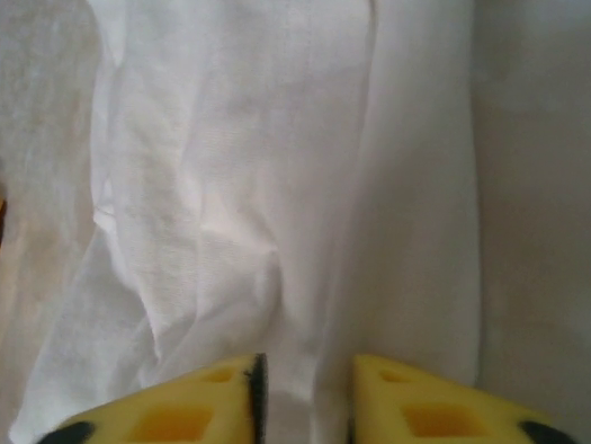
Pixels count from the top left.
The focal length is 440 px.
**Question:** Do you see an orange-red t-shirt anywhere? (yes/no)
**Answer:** No.

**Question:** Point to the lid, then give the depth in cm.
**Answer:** Can't see any lid.

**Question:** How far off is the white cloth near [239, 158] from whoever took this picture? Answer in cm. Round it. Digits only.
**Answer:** 12

